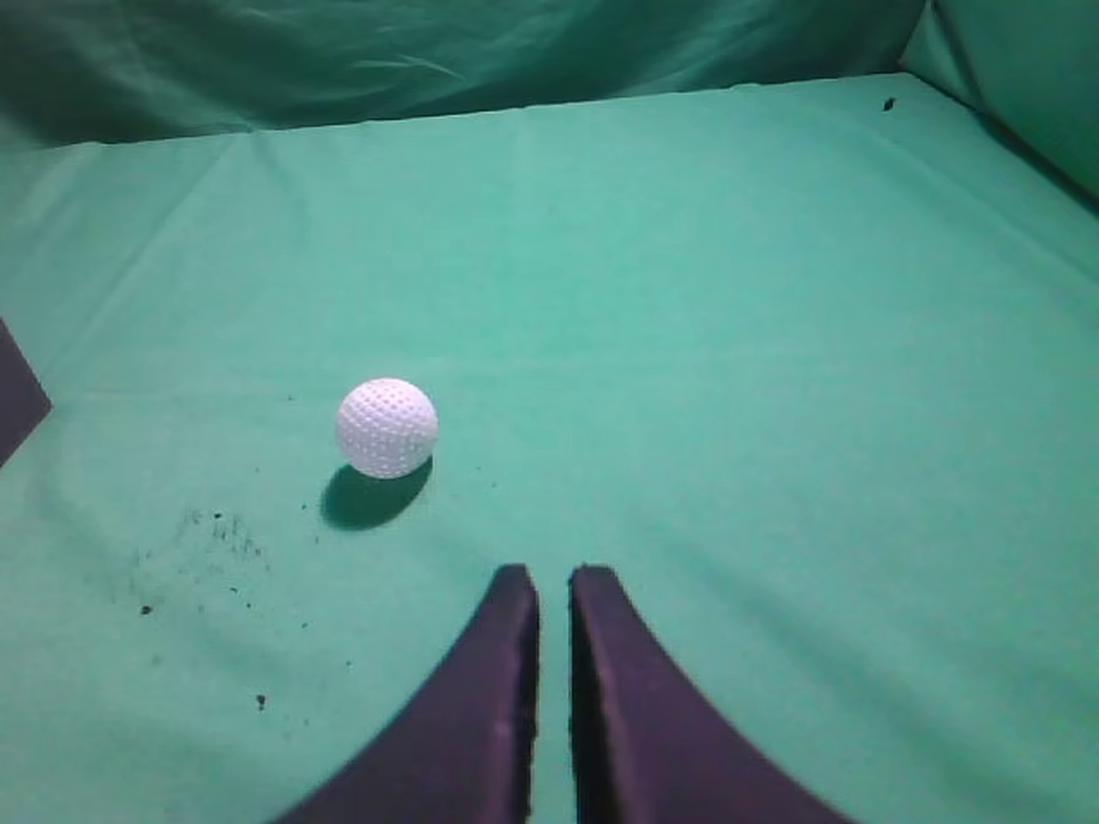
I'm about to grab the golf ball. How wide is it (metres)? Return JSON. -> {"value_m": 0.040}
